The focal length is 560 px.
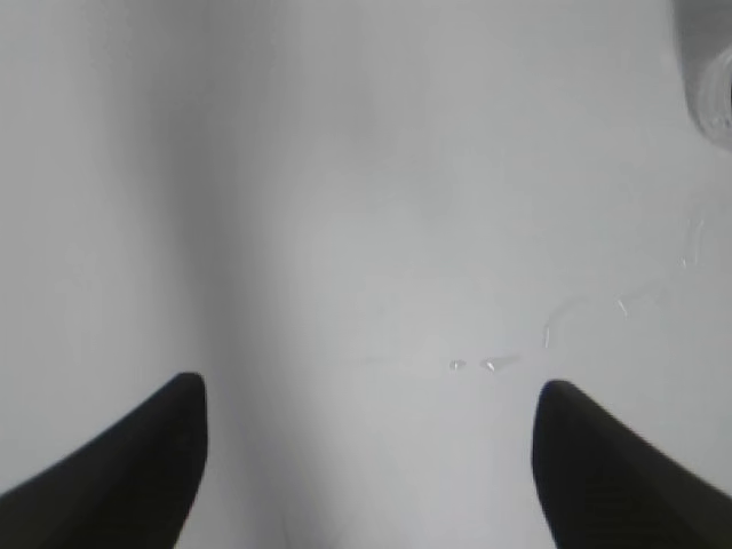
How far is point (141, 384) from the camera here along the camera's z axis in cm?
36.2

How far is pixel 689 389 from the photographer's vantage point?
0.321 metres

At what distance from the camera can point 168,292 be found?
35.3cm

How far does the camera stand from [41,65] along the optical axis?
0.348 metres

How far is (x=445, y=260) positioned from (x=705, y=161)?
0.149 m

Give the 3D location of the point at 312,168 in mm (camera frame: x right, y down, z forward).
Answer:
(-34, -53, 335)

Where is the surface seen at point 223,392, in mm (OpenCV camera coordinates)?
(-92, 85, 356)

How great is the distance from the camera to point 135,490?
0.288ft

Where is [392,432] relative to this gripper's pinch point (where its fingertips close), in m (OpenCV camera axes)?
(0.012, 0.075, 0.226)

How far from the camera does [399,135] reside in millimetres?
327

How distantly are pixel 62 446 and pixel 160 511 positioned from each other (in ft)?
1.086

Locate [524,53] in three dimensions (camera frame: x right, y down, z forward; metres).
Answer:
(0.086, -0.114, 0.314)

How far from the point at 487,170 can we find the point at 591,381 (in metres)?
0.136

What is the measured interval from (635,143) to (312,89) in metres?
0.184

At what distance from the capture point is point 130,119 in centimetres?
34.5

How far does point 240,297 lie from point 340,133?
118 millimetres

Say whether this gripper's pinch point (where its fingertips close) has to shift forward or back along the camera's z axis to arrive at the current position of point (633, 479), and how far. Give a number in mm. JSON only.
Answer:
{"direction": "back", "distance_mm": 37}

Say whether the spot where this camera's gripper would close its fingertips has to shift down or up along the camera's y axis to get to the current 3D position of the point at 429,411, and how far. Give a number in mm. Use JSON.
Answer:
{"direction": "down", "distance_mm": 61}

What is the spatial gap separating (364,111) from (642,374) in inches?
8.67

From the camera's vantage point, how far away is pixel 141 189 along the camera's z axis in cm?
34.9

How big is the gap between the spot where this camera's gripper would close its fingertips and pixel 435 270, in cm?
21.7

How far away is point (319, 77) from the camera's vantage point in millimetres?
329
